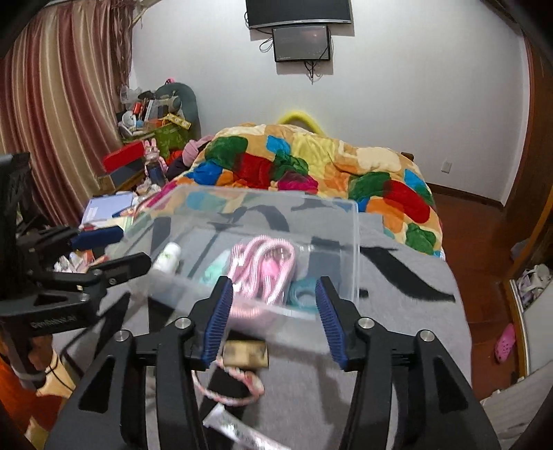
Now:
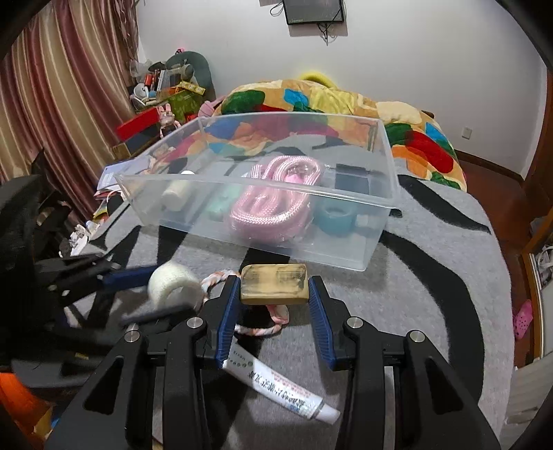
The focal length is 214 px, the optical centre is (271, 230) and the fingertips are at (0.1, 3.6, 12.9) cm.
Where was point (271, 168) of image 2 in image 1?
[250, 250]
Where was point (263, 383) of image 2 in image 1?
[246, 439]
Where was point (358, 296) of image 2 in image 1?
[321, 373]
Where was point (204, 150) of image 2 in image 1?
[186, 209]
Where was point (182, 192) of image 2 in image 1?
[168, 268]
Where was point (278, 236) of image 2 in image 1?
[254, 323]
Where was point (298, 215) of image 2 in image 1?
[272, 307]
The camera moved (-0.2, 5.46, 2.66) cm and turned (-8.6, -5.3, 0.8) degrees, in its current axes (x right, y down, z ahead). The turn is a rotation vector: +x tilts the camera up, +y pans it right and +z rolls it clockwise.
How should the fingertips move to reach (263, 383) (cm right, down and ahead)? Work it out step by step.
Match in image 1: (246, 439)
Lens distortion: too large to triangulate
Depth by eye: about 9.7 cm
Right of the camera: about -0.4 cm
Down from the camera: about 8.5 cm
Offset = (right, down, depth) - fingertips = (-0.4, 8.5, 9.7) - (0.1, 3.6, 12.9) = (-0.5, 4.9, -3.2) cm
Between the fingers? no
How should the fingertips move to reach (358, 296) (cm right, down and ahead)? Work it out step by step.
Match in image 1: (321, 373)
Lens distortion: too large to triangulate
Depth by eye: about 14.0 cm
Right of the camera: about 6.2 cm
Down from the camera: about 4.8 cm
Offset = (right, down, depth) - fingertips = (6.2, 4.8, 14.0) - (0.1, 3.6, 12.9) = (6.1, 1.2, 1.1) cm
Between the fingers? no
